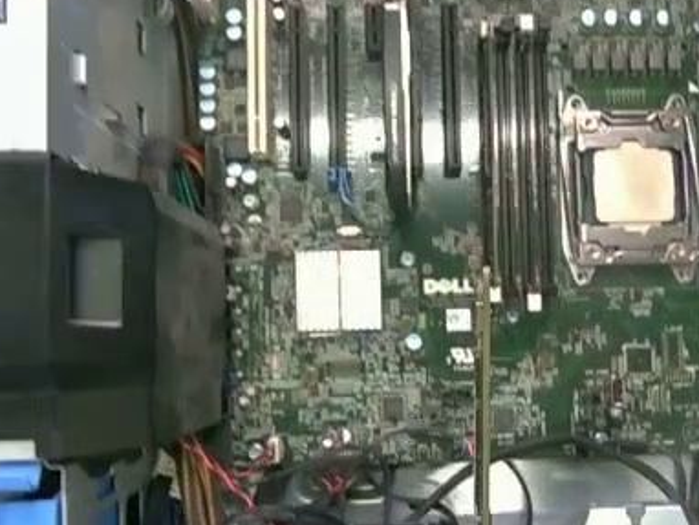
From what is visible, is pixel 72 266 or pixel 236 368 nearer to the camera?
pixel 72 266

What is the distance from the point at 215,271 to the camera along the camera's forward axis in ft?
1.151

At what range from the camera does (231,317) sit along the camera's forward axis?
38.9 cm

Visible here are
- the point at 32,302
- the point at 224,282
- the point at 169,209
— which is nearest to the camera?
the point at 32,302

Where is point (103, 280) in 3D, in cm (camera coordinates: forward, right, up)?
(26.5, -8.5, -0.7)

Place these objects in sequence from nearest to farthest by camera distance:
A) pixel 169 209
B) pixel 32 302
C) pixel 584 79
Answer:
pixel 32 302, pixel 169 209, pixel 584 79

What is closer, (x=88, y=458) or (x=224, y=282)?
(x=88, y=458)

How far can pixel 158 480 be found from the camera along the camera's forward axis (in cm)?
32.6

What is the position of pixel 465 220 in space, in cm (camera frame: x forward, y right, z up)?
(38.7, 6.2, 2.2)

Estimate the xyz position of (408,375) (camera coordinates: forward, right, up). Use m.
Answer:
(0.380, 0.032, -0.060)

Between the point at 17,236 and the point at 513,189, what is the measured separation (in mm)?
239

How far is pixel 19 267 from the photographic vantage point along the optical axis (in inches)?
9.76

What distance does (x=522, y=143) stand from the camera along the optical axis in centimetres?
38.4

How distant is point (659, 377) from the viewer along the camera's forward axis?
1.206 ft

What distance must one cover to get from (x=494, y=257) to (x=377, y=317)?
0.229 ft

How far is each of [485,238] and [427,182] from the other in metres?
0.044

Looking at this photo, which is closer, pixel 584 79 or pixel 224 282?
pixel 224 282

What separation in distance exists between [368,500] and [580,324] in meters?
0.146

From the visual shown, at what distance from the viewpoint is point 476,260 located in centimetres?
38.2

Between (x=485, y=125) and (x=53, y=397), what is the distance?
0.249 metres

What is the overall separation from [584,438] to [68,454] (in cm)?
24.5

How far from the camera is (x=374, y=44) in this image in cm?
39.5

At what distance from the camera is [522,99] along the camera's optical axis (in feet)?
1.267
